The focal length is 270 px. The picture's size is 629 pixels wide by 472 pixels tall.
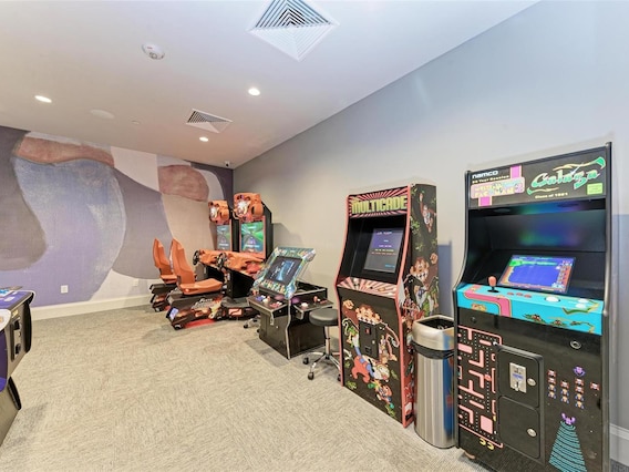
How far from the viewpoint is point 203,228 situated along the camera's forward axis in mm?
6309

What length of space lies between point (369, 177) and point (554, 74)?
5.82 ft

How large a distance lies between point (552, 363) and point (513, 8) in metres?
2.44

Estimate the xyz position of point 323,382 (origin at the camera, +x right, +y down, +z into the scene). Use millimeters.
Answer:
(90, 1397, 2613)

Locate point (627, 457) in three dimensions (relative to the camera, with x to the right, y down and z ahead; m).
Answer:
(1.90, 1.35, 1.67)

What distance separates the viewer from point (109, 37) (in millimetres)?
2307

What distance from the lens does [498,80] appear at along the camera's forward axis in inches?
87.3

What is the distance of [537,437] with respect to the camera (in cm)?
143

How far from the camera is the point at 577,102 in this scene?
73.1 inches

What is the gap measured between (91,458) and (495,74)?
4.02 metres

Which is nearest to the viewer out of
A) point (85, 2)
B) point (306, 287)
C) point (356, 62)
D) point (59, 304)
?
point (85, 2)

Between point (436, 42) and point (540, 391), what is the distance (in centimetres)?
268

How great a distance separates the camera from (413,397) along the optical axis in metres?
2.08

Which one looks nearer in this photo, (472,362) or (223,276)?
(472,362)

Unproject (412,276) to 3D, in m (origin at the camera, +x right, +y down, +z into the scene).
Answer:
(0.75, 0.31, 2.10)

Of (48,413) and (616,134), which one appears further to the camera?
(48,413)

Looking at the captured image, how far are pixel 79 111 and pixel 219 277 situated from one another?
360 centimetres

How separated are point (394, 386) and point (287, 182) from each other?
3610 millimetres

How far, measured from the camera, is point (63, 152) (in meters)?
4.75

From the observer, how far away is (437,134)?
2629 millimetres

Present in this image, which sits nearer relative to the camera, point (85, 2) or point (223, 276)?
point (85, 2)

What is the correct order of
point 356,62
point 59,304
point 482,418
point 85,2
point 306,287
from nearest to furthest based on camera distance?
point 482,418 < point 85,2 < point 356,62 < point 306,287 < point 59,304

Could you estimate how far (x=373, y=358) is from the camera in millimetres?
2240
